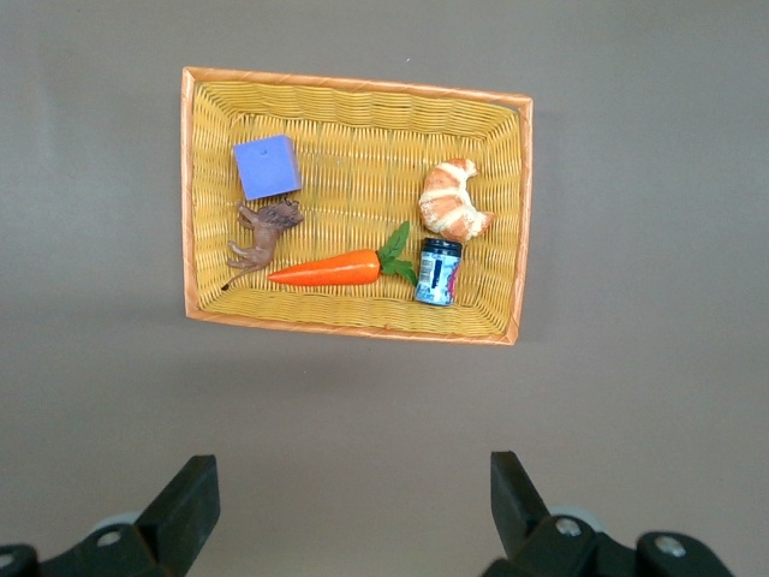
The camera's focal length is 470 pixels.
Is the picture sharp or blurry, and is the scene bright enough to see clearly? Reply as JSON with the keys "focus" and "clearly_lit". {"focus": "sharp", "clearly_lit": true}
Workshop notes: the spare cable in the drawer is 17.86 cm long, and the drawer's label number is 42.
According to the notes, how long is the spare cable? 17.86 cm
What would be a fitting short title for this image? Assorted Objects on a Grey Surface
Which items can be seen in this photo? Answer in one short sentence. A woven basket holds a blue block, a toy lion, a carrot, a croissant and a small blue container with a dark lid, with two black gripper fingers below.
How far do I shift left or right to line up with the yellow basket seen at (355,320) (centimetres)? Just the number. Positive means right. -2.4
